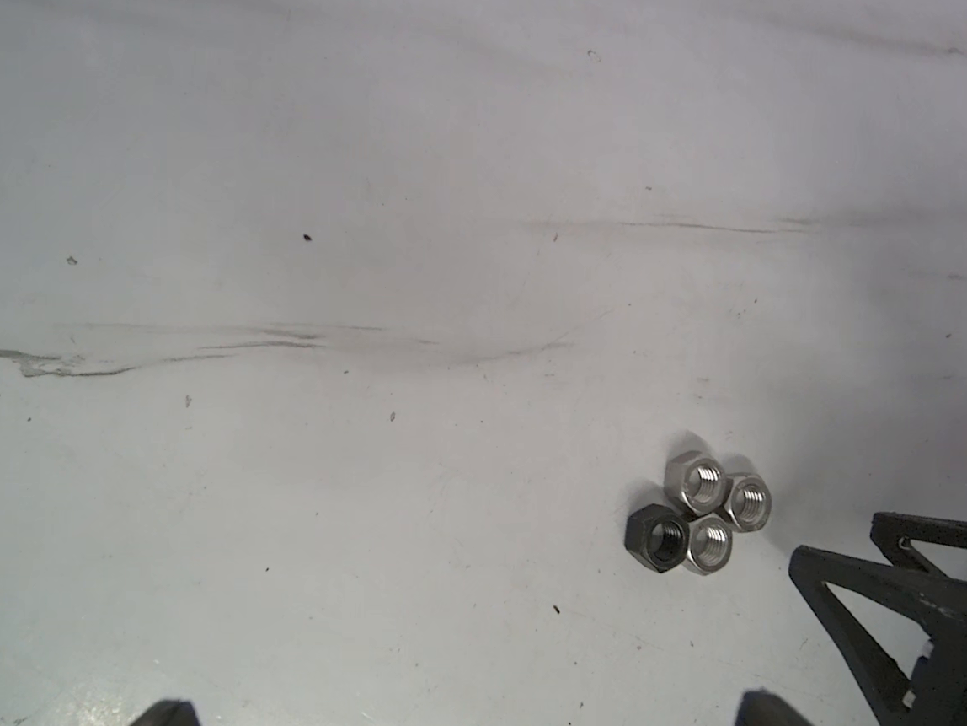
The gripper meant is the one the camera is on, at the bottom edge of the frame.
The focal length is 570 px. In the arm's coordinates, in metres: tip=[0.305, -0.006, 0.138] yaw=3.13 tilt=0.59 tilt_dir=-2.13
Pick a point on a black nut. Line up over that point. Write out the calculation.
Black nut: pixel (655, 527)
Going straight down, the gripper lands at: (337, 552)
Offset right in the picture ≈ 0.138 m
Offset up in the picture ≈ 0.000 m
Picture right, in the arm's axes = (cos(yaw), sin(yaw)) = (cos(3.13), sin(3.13)) = (-1.000, 0.012)
Picture up, in the arm's axes = (-sin(yaw), cos(yaw)) = (-0.012, -1.000)
Move = offset right · picture right + offset up · picture up = 0.138 · (-1.000, 0.012) + 0.000 · (-0.012, -1.000) = (-0.138, 0.002) m
Target = tip + move = (0.305, -0.006) + (-0.138, 0.002) = (0.167, -0.004) m
Length of the move = √((-0.138)² + 0.002²) = 0.138 m
Lined up already (within 0.02 m)? 0.138 ≥ 0.02, so no
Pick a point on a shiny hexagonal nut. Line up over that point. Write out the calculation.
Shiny hexagonal nut: pixel (695, 477)
Going straight down, the gripper lands at: (337, 552)
Offset right in the picture ≈ 0.160 m
Offset up in the picture ≈ 0.019 m
Picture right, in the arm's axes = (cos(yaw), sin(yaw)) = (cos(3.13), sin(3.13)) = (-1.000, 0.012)
Picture up, in the arm's axes = (-sin(yaw), cos(yaw)) = (-0.012, -1.000)
Move = offset right · picture right + offset up · picture up = 0.160 · (-1.000, 0.012) + 0.019 · (-0.012, -1.000) = (-0.160, -0.017) m
Target = tip + move = (0.305, -0.006) + (-0.160, -0.017) = (0.145, -0.023) m
Length of the move = √((-0.160)² + (-0.017)²) = 0.161 m
Lined up already (within 0.02 m)? 0.161 ≥ 0.02, so no
